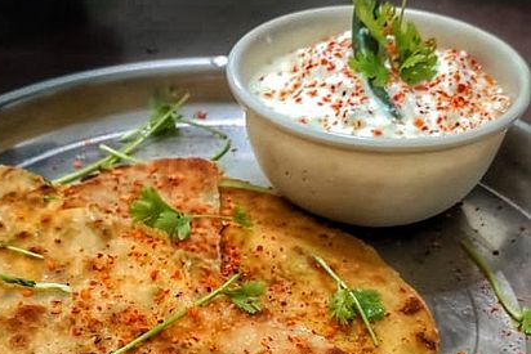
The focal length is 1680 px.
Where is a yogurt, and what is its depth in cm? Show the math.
Pixel: (362, 111)
Edges: (251, 84), (509, 103)
Apparent size = √((509 − 251)² + (103 − 84)²) = 259 px
Actual size ≈ 9.7 cm
Depth = focal length × actual size ÷ apparent size = 1680 × 9.7 ÷ 259 = 62.9 cm
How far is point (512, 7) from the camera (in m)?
0.832
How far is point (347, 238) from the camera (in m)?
0.629
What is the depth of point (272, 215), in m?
0.640
